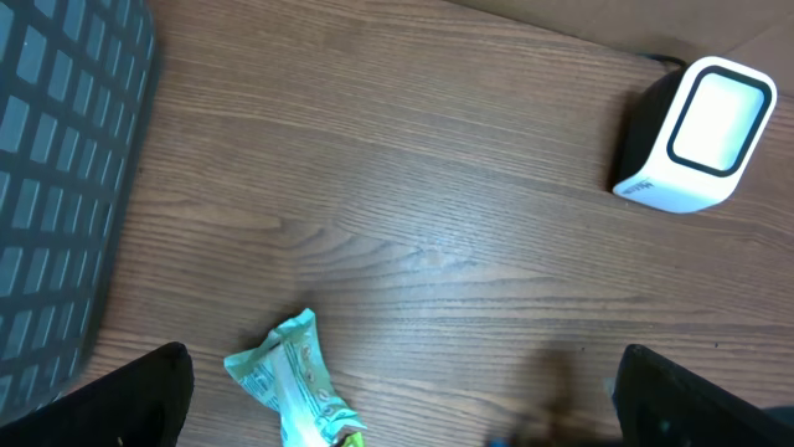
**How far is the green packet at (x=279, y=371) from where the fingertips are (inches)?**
9.8 inches

